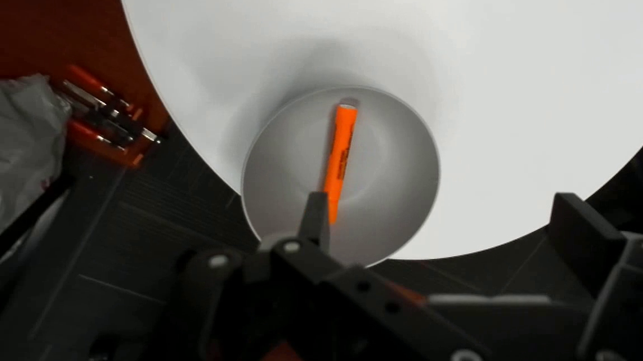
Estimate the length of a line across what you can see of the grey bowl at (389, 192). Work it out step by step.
Actual size ≈ 16.4 cm
Opposite edges: (253, 145), (434, 198)
Size in pixels = √((434 - 253)² + (198 - 145)²) = 189 px
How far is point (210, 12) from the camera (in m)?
0.329
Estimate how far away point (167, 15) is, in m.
0.322
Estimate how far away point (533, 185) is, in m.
0.475
